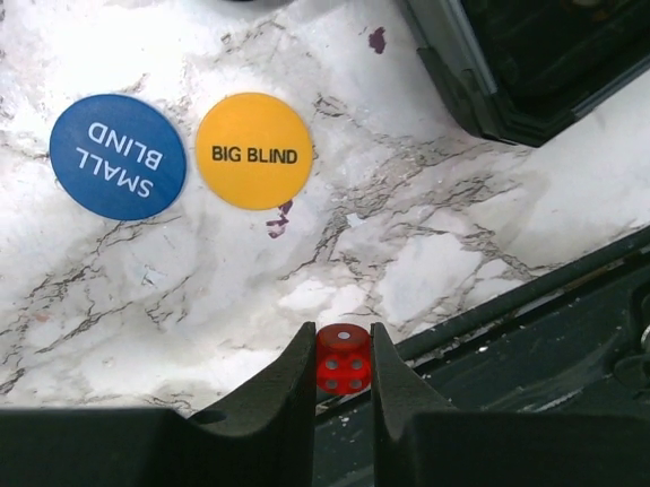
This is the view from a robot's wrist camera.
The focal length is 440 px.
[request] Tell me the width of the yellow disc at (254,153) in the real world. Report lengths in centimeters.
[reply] 4.7 centimetres
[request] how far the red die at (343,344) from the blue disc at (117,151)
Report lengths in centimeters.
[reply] 12.0 centimetres
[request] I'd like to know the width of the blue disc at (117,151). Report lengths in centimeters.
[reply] 5.0 centimetres
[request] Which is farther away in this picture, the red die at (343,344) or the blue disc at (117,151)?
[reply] the blue disc
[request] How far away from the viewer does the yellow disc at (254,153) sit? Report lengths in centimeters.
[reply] 18.4 centimetres
